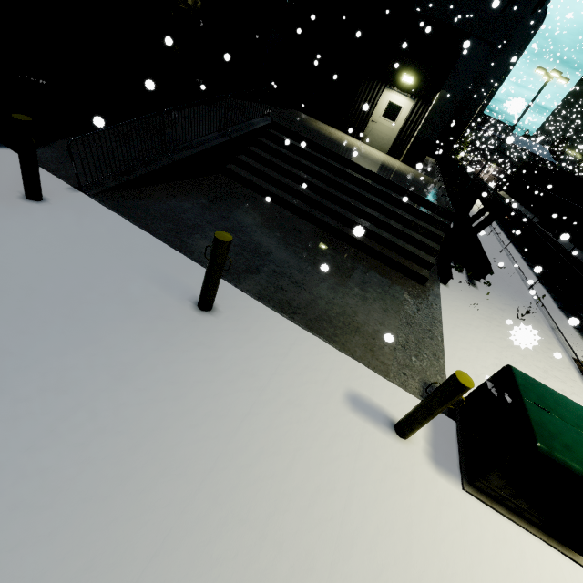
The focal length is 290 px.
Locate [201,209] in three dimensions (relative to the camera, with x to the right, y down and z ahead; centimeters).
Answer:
(-195, -178, 635)

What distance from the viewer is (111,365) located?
2984 mm

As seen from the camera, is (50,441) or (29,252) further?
(29,252)

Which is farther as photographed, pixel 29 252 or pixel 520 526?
pixel 29 252

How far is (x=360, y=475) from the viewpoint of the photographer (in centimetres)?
306

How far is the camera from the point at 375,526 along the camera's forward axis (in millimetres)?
2725

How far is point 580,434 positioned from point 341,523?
289 cm

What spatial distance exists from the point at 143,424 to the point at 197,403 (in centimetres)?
51

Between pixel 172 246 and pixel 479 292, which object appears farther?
pixel 479 292

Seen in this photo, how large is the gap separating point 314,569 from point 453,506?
1784 mm

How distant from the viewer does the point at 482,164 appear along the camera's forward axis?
6212cm

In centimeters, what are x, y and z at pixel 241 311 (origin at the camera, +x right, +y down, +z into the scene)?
(-73, 30, 427)

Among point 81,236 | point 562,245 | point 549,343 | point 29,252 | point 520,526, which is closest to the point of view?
point 520,526

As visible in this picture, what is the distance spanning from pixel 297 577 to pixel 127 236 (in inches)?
185

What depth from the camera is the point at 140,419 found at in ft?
8.82

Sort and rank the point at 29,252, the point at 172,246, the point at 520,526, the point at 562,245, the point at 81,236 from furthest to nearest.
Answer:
1. the point at 562,245
2. the point at 172,246
3. the point at 81,236
4. the point at 29,252
5. the point at 520,526

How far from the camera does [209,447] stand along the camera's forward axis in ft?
8.93

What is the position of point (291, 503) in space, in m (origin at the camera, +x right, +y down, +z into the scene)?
(0.00, 1.91, 2.62)

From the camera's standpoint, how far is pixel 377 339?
511cm

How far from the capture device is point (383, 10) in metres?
12.3

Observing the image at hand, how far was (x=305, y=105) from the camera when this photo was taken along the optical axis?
15.0 m

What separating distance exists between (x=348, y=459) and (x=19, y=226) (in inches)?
203

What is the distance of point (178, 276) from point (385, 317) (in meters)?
3.88
